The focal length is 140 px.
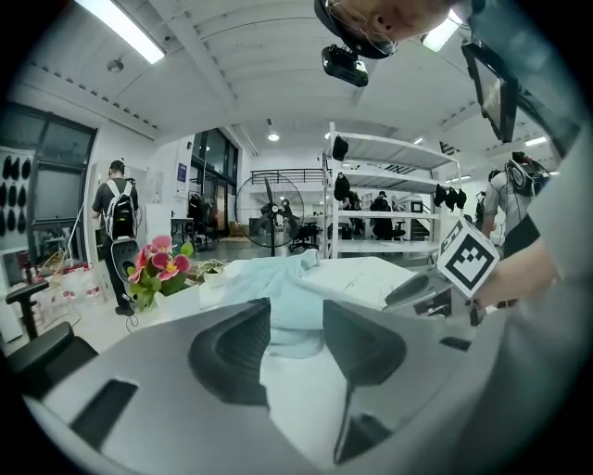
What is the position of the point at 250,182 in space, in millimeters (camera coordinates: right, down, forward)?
(-473, -541, 1377)

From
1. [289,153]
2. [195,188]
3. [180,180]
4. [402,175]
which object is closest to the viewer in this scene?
[402,175]

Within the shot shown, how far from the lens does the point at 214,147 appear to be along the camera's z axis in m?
4.441

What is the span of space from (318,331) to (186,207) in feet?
13.406

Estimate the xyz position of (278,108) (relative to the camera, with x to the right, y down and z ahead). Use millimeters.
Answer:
(-272, -1957, 1733)

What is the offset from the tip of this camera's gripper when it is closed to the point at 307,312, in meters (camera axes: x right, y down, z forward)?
(0.013, 0.096, 0.137)

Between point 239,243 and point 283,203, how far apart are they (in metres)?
3.136

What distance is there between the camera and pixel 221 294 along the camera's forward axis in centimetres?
30.9

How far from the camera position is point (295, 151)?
6.944 meters

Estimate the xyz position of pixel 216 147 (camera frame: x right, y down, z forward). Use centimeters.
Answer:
(-312.1, -341.6, 454.6)

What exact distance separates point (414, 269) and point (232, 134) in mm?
7340

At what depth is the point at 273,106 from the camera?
1719 millimetres

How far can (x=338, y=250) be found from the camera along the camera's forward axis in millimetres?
1357

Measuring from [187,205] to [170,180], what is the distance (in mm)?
808

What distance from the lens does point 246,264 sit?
1.805 feet

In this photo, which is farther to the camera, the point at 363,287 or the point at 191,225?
the point at 191,225

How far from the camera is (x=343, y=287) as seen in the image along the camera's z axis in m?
0.360

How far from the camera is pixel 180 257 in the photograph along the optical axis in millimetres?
184

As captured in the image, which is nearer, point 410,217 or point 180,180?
point 410,217

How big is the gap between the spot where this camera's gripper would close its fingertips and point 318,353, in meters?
0.122

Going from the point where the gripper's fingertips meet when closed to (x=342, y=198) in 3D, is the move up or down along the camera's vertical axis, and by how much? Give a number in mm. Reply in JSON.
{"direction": "up", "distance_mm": 402}

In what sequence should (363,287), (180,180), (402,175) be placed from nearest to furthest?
(363,287), (402,175), (180,180)

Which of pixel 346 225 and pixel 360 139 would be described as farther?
pixel 346 225

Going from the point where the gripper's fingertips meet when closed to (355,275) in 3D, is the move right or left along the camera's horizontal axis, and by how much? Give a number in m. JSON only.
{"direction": "right", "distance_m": 0.193}

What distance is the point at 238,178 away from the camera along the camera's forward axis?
6368mm

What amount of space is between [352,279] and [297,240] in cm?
288.9

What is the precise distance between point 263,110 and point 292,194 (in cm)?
156.9
